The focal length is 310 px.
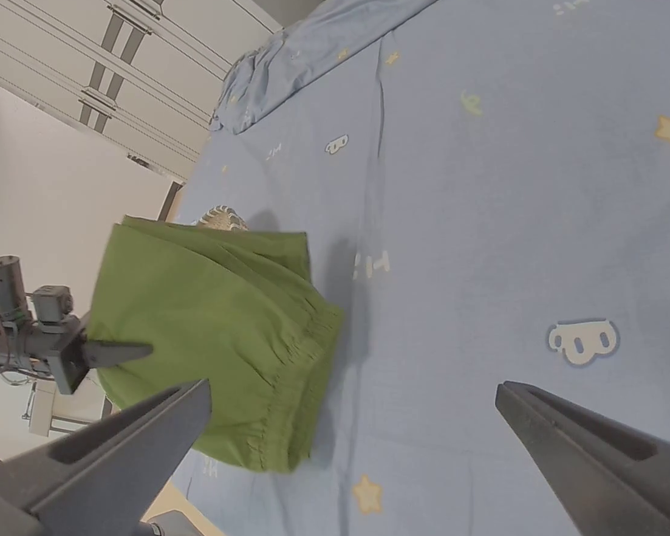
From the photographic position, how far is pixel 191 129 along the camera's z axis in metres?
1.70

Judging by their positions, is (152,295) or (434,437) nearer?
(434,437)

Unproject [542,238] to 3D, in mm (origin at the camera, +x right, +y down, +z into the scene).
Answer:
(176, -22, 235)

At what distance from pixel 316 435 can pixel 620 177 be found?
0.39 metres

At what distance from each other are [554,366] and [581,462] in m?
0.19

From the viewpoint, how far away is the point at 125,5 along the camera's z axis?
3.005 feet

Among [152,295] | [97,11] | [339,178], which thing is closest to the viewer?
[152,295]

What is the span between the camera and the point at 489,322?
0.25 m

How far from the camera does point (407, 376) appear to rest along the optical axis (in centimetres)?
28.5

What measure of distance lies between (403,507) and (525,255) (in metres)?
0.24

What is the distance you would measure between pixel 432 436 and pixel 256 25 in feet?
4.71

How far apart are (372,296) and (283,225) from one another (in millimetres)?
241

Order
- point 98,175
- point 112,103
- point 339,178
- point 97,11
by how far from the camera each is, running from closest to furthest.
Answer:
point 339,178, point 97,11, point 112,103, point 98,175

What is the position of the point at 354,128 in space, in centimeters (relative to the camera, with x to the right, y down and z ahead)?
(3.1, -22.8, 48.5)

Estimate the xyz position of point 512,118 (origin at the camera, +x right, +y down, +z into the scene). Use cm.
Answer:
(19.3, -15.9, 28.6)

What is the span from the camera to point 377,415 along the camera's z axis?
11.49 inches

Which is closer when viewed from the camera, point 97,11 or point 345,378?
point 345,378

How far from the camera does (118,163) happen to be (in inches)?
119.43

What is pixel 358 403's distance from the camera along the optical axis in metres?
0.31

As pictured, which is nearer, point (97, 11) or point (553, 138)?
point (553, 138)

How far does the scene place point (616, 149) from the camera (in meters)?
0.20

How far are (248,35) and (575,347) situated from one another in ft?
4.83

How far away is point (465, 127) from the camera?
0.33 metres
